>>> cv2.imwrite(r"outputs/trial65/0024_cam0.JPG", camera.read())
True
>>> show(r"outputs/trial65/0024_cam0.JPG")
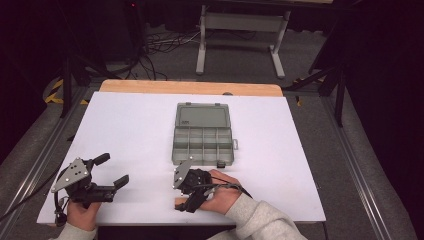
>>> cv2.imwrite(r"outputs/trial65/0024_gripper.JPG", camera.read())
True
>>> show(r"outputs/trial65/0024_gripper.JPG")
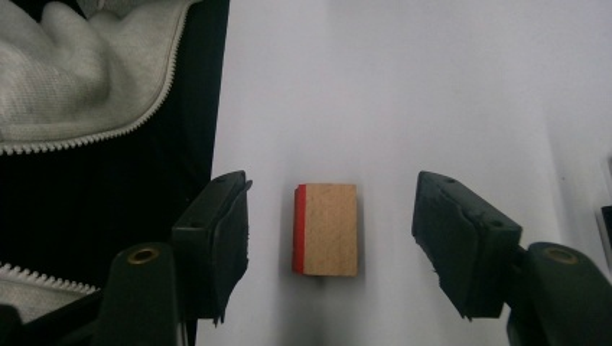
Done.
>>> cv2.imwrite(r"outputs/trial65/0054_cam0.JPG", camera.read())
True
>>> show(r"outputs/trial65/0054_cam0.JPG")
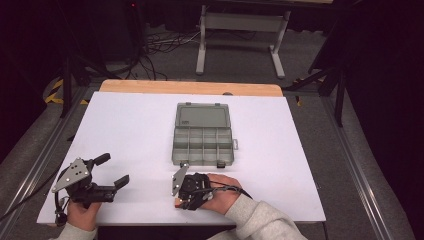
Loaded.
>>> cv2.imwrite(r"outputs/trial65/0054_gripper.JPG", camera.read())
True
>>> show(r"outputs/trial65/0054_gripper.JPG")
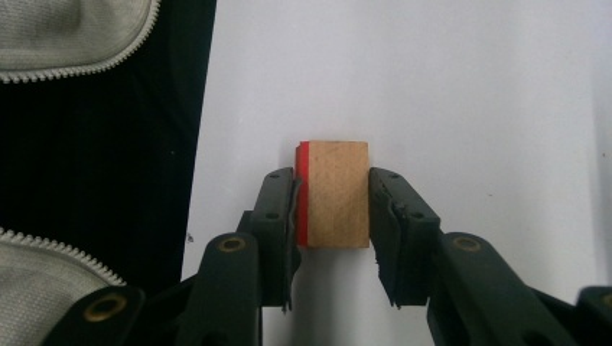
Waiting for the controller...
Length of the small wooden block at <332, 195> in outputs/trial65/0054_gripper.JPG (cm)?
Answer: 3
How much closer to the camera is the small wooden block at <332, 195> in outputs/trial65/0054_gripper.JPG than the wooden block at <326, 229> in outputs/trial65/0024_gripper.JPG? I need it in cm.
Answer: 3
